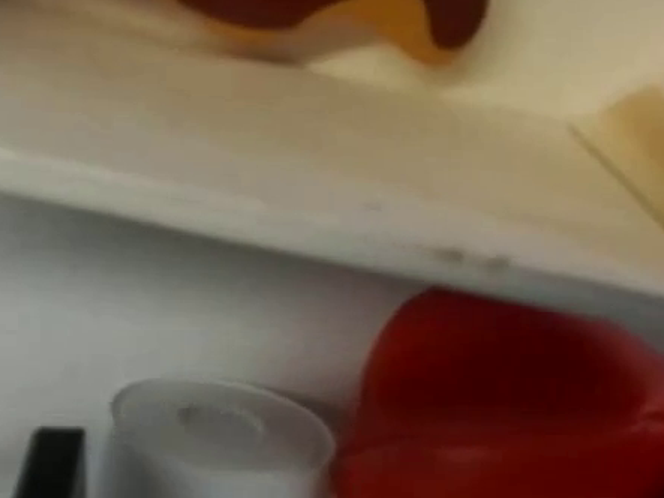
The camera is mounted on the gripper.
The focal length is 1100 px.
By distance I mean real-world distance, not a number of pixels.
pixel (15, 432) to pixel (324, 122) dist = 8.4 centimetres
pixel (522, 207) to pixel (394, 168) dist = 1.6 centimetres
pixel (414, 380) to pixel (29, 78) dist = 7.5 centimetres
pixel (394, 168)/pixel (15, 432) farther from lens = Pixel (15, 432)
